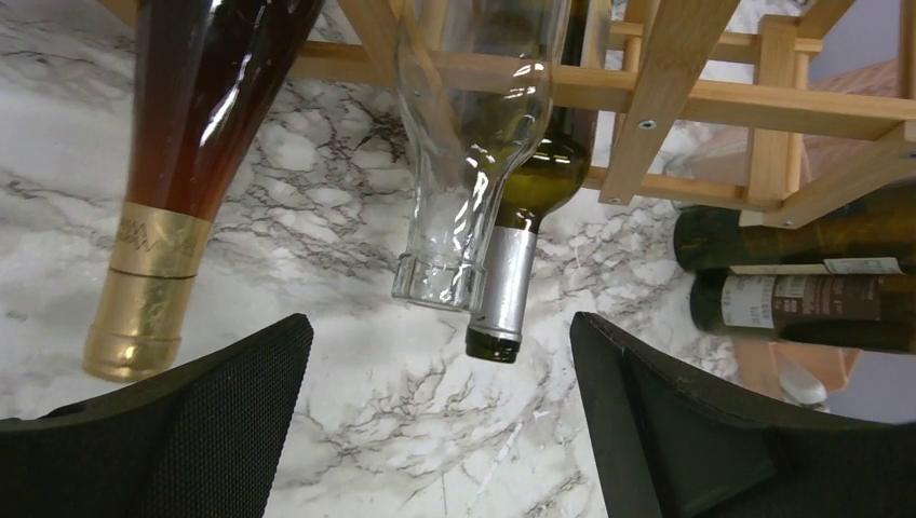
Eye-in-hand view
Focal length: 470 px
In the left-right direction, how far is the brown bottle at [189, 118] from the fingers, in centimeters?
9.0 cm left

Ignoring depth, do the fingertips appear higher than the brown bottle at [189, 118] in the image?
no

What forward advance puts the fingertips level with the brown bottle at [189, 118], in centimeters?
6.5 cm

